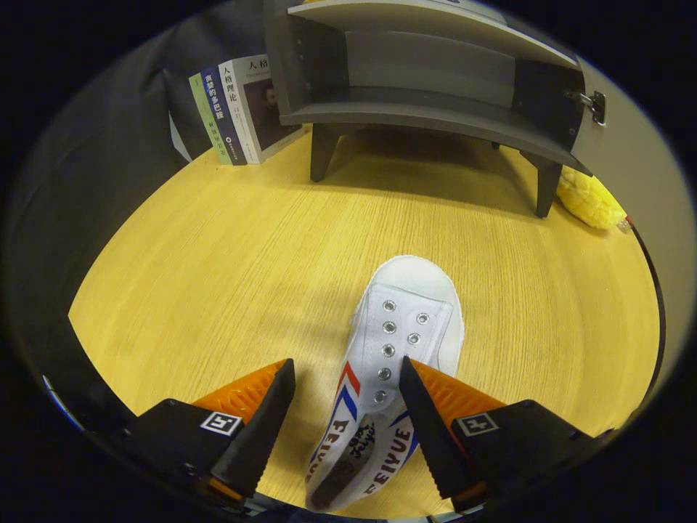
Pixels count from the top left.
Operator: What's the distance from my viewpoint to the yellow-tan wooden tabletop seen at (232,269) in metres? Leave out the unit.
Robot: 0.134
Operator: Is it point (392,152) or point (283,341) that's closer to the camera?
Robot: point (283,341)
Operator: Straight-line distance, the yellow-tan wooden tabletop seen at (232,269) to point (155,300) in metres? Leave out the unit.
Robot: 0.076
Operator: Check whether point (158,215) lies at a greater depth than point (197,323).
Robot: yes
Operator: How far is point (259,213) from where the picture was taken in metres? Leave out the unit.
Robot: 0.159
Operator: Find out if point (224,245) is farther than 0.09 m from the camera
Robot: yes
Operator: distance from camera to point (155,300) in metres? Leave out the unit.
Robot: 0.130
